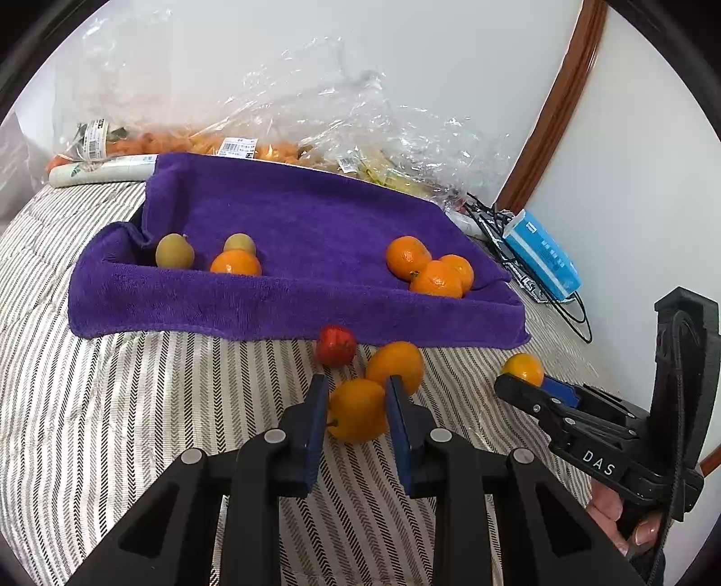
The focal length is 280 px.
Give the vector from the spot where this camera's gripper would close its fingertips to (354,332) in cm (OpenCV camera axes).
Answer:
(0.0, -2.2, 4.1)

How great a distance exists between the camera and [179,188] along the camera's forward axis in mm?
196

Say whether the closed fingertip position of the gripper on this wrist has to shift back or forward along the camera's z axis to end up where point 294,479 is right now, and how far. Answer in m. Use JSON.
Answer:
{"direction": "back", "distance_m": 0.067}

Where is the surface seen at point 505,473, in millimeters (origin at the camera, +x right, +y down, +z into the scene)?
(43, 47, 62)

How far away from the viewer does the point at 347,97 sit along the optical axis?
1.091 ft

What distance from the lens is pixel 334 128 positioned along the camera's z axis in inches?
13.67

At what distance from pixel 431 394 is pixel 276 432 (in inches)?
4.78

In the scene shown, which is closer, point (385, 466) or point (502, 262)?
point (385, 466)

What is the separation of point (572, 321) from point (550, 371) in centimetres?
22.1

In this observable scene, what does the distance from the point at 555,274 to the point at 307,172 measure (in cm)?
40.9

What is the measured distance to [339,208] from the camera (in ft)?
1.012

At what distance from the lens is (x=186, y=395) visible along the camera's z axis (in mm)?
116

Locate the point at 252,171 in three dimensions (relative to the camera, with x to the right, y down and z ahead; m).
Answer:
(-0.113, -0.154, 0.260)

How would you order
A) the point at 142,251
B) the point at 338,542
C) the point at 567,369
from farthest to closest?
1. the point at 567,369
2. the point at 142,251
3. the point at 338,542

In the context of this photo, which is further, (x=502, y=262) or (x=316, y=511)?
(x=502, y=262)

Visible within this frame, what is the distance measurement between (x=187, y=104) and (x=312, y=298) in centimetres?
37.3

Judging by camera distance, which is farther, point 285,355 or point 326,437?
point 285,355

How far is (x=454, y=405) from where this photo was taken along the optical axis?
17.1cm

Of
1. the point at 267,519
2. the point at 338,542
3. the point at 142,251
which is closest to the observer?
the point at 267,519

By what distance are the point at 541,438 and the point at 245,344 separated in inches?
9.18

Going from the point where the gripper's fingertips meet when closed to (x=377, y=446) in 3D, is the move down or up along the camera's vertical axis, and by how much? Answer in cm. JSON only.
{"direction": "down", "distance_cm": 3.6}

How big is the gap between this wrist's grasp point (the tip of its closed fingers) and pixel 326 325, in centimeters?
4.2

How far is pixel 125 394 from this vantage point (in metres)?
0.100

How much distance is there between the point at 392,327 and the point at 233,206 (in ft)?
0.632

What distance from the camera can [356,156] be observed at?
1.128 feet

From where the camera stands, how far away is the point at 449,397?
175mm

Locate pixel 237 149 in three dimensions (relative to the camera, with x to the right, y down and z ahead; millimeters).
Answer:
(-157, -217, 298)
